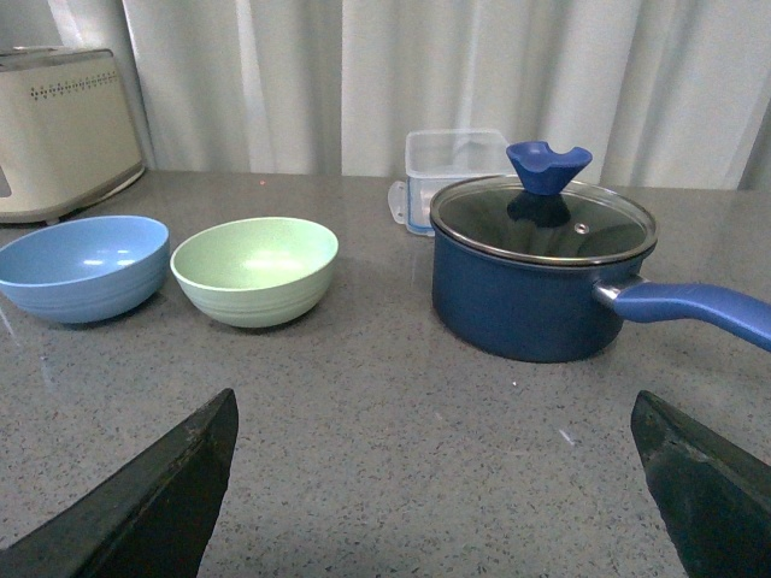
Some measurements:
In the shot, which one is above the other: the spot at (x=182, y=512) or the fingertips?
The fingertips
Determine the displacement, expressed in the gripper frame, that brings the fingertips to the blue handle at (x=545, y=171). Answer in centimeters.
right: 10.3; down: 2.4; forward: 26.0
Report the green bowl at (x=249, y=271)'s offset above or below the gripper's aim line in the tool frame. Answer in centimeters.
down: 13.1
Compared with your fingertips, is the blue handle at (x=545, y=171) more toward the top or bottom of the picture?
Top
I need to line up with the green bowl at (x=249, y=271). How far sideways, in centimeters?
left: 13.3
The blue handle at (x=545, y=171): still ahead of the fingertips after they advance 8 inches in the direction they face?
Yes
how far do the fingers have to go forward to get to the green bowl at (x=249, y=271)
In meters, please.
0.314
